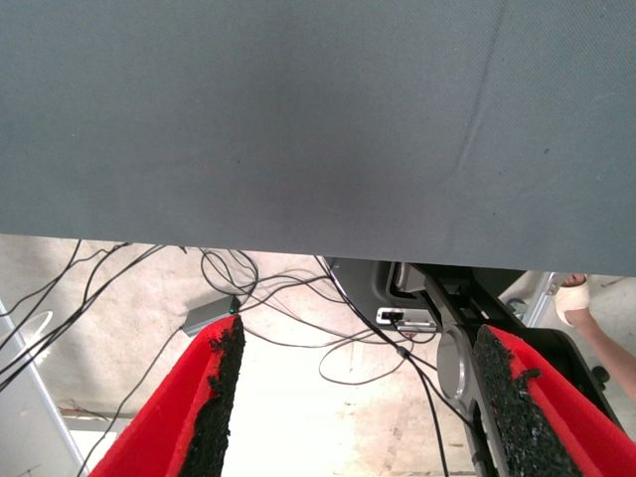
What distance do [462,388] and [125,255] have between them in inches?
48.08

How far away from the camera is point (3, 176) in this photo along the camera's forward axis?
8.94 inches

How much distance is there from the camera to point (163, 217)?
0.242 metres

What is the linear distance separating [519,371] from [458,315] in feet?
2.062

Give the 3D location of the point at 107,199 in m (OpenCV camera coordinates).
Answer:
(-0.133, -0.026, 0.235)

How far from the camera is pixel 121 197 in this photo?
23.4cm

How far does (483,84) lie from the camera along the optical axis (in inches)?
7.82

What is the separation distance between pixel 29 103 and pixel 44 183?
4.7 cm

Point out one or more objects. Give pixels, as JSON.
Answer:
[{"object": "small grey box", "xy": [208, 318]}]

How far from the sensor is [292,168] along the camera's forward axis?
22.4 centimetres

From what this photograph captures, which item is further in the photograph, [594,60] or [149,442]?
[594,60]

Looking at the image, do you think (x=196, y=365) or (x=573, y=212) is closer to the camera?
(x=196, y=365)

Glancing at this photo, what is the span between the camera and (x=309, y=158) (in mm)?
221

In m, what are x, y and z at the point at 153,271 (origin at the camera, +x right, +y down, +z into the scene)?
(-0.654, 0.112, 1.470)

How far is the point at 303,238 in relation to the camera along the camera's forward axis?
0.251 meters

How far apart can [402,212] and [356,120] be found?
0.213 feet

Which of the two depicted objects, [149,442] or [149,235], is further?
[149,235]

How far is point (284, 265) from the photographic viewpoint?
4.735 ft
